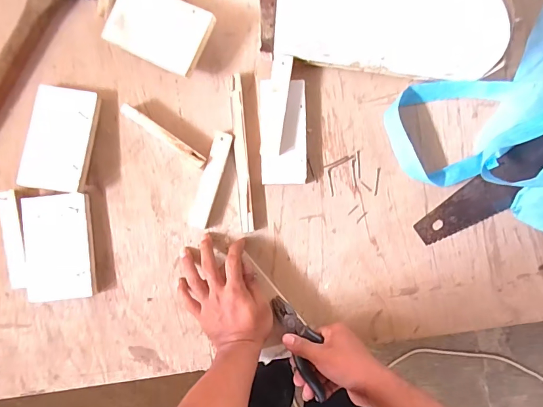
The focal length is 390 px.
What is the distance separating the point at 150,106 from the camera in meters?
0.57

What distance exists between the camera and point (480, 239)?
573 mm

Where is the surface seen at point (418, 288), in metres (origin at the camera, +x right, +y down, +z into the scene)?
(0.217, 0.126, 0.571)

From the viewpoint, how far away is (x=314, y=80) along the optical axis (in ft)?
1.89

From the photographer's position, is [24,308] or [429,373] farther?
[429,373]

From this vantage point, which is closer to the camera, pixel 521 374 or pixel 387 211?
pixel 387 211

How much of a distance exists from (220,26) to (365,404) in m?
0.55

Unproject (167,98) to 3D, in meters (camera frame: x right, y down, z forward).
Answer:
(-0.155, -0.155, 0.574)

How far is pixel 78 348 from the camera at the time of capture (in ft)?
1.84

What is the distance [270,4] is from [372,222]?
1.076ft

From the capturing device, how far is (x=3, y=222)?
55.0cm

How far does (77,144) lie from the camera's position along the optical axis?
21.17 inches

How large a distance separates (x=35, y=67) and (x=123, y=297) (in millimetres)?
361

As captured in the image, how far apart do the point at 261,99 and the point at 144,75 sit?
0.596 feet

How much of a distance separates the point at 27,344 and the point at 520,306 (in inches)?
28.45

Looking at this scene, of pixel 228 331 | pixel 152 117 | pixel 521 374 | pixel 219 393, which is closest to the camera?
pixel 219 393

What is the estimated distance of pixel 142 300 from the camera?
568 millimetres

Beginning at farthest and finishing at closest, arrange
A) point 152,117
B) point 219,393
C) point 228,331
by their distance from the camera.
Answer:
1. point 152,117
2. point 228,331
3. point 219,393

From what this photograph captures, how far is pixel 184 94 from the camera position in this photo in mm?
576

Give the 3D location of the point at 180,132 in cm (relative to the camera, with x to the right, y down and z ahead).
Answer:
(-13.6, -10.6, 57.5)

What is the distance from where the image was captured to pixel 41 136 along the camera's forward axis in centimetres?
53.3

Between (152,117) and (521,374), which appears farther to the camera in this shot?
(521,374)

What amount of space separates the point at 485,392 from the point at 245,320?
115.4 cm
